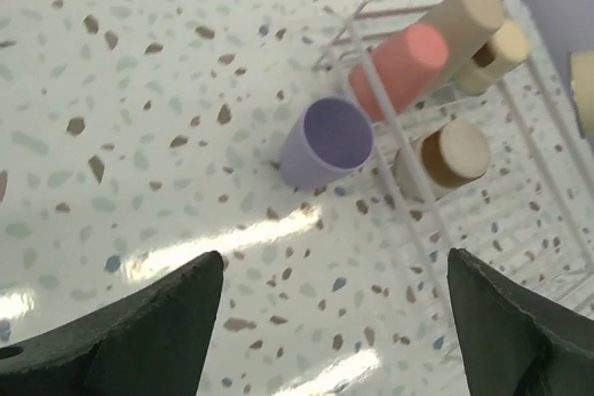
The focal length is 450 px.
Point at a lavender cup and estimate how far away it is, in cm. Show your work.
Pixel: (329, 143)
Opposite edges: (280, 163), (367, 120)
Size in the image = √((367 − 280)² + (163 − 120)²) = 97 px
Real size ≈ 10.2 cm
Depth = focal length × real size ÷ size in the image = 450 × 10.2 ÷ 97 = 47.3 cm
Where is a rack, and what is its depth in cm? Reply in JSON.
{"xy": [545, 252], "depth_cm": 66.1}
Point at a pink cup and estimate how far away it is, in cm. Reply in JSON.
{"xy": [411, 58], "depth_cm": 43.8}
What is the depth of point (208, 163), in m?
0.464
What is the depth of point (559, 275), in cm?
66.0
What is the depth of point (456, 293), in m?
0.135
